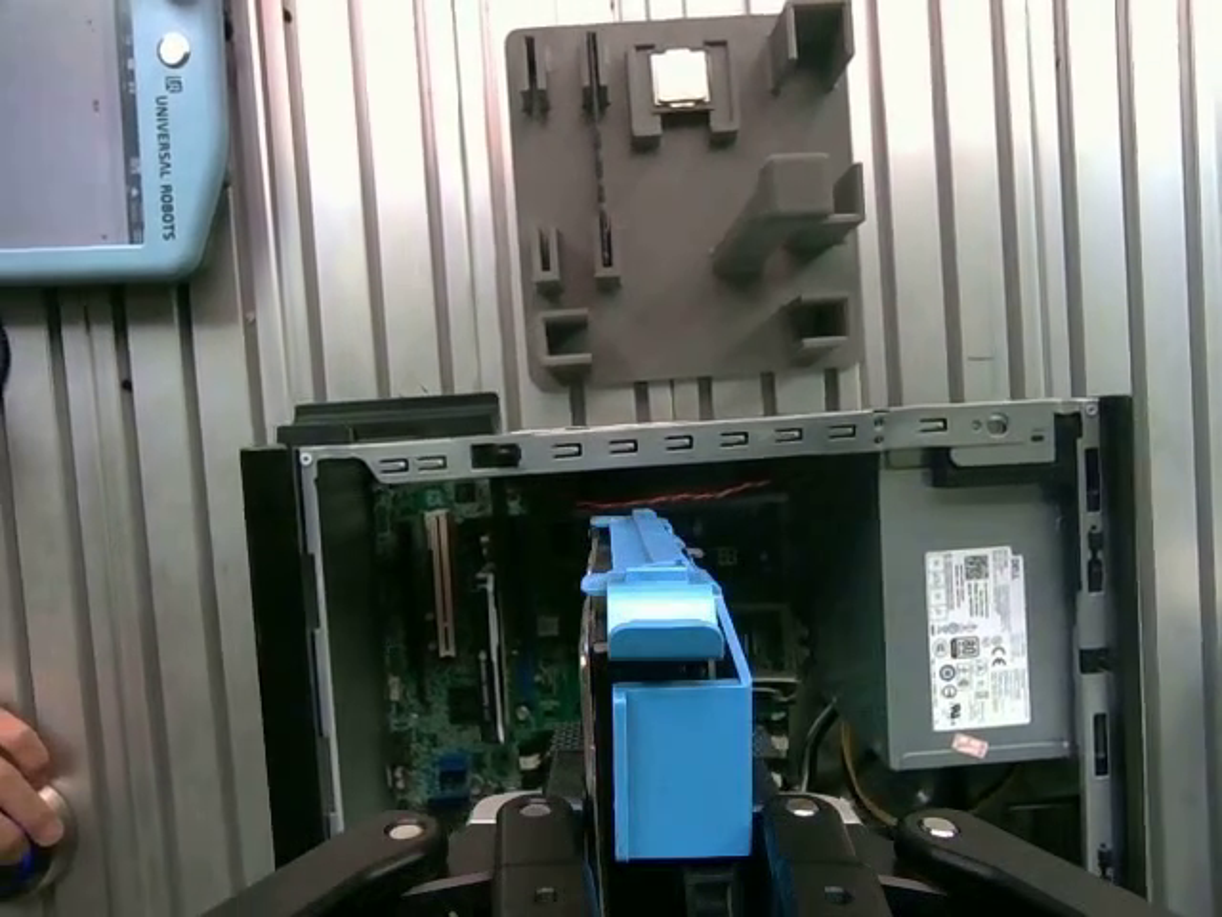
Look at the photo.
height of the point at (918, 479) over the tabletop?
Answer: 6 inches.
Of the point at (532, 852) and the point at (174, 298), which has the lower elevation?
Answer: The point at (174, 298).
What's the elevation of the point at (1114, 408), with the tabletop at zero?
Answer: 7 inches.
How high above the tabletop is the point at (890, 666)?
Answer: 6 inches.
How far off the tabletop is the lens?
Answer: 19 inches.
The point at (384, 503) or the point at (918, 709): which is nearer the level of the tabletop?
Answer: The point at (384, 503).
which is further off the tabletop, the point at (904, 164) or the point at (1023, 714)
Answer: The point at (1023, 714).
